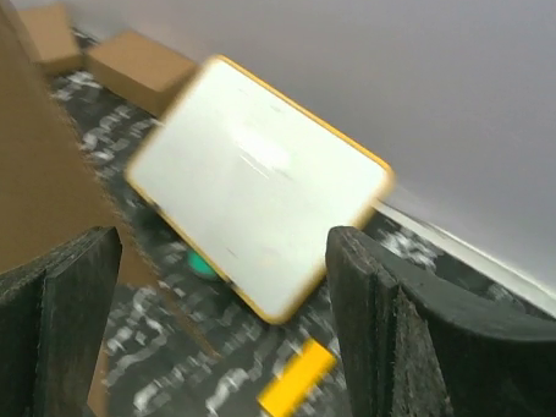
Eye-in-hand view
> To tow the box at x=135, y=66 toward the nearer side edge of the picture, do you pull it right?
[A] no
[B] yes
[A]
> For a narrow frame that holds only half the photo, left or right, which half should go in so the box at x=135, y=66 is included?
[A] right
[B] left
[B]
